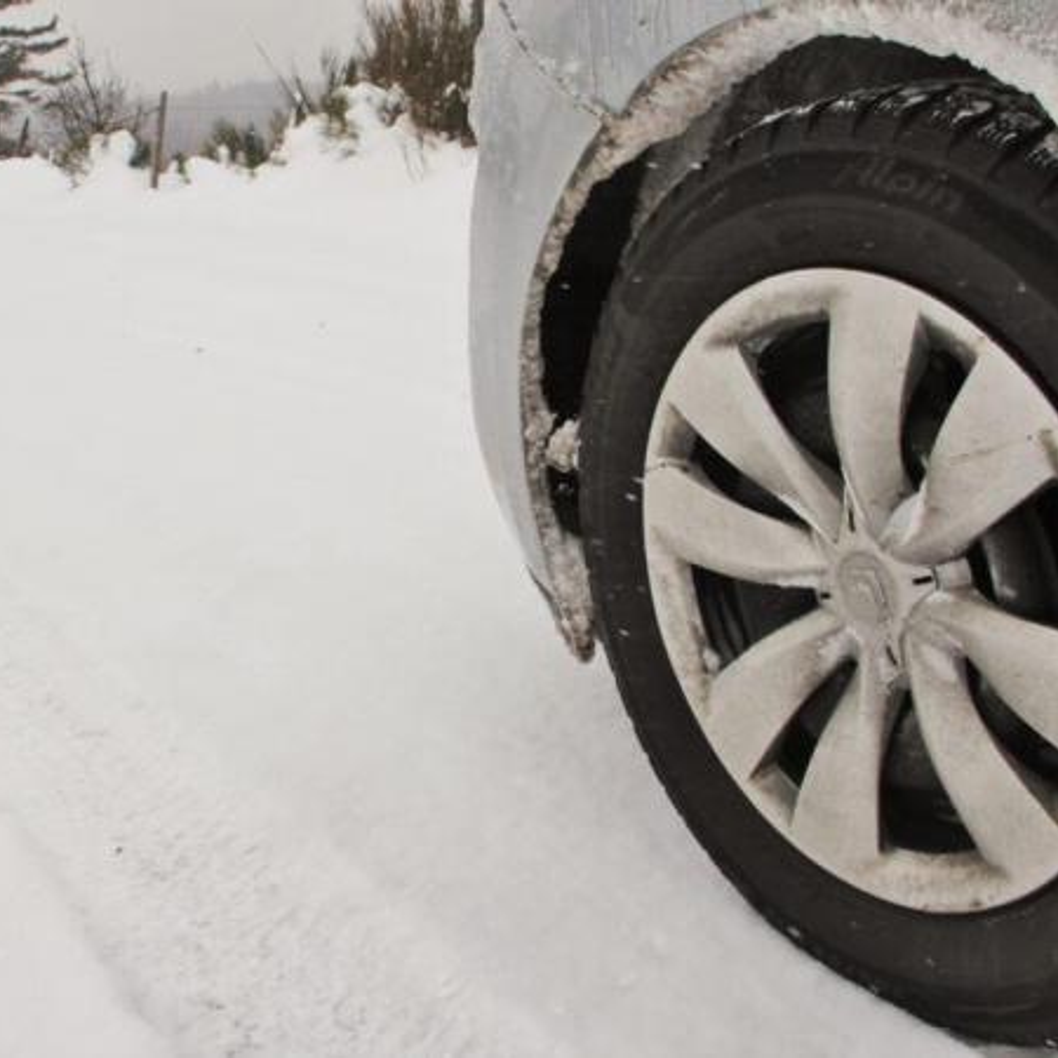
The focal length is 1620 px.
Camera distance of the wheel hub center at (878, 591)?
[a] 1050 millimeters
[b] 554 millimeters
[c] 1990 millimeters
[a] 1050 millimeters
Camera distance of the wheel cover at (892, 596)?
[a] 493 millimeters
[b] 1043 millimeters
[b] 1043 millimeters
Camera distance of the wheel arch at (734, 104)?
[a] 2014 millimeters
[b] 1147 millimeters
[b] 1147 millimeters
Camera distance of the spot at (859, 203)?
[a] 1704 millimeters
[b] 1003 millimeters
[b] 1003 millimeters
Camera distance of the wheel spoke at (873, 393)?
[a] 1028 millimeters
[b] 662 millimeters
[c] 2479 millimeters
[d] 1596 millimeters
[a] 1028 millimeters
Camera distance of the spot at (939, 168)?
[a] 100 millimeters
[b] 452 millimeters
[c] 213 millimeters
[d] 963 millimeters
[d] 963 millimeters
